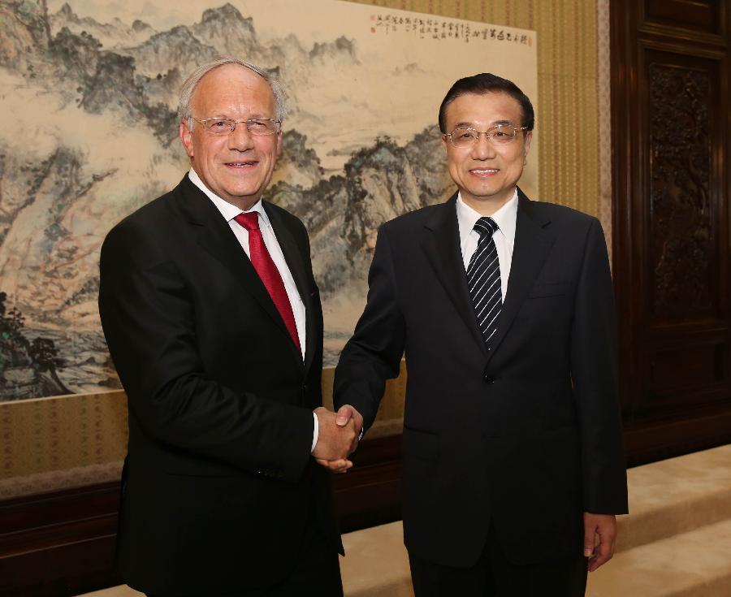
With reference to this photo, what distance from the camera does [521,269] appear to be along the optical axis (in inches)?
68.5

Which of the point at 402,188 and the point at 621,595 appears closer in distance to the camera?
the point at 621,595

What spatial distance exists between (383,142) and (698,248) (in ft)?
8.37

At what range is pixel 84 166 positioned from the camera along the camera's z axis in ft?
10.3

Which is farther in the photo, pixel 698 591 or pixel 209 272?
pixel 698 591

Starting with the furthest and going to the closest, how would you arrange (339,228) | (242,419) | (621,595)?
(339,228)
(621,595)
(242,419)

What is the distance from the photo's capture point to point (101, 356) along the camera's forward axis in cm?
321

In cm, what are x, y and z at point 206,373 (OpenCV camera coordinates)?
(-33, 15, 158)

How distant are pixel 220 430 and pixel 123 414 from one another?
196 centimetres

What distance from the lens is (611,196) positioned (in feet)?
15.9

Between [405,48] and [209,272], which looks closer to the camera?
[209,272]

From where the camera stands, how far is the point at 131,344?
5.06 feet

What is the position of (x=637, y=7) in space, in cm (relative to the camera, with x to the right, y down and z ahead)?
(172, -184, 484)

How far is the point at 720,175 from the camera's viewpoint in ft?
17.1

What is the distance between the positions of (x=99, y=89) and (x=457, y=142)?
1.94m

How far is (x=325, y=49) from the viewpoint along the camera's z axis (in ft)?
12.2

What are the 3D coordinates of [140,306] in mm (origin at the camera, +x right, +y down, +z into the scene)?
(-449, 16, 1525)

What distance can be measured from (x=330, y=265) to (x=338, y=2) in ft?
4.21

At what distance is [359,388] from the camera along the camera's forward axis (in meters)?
1.88

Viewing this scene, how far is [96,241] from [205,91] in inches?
65.3

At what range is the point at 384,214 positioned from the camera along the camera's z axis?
3.96m

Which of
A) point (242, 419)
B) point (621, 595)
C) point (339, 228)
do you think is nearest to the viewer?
point (242, 419)

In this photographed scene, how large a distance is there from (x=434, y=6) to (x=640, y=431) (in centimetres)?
279
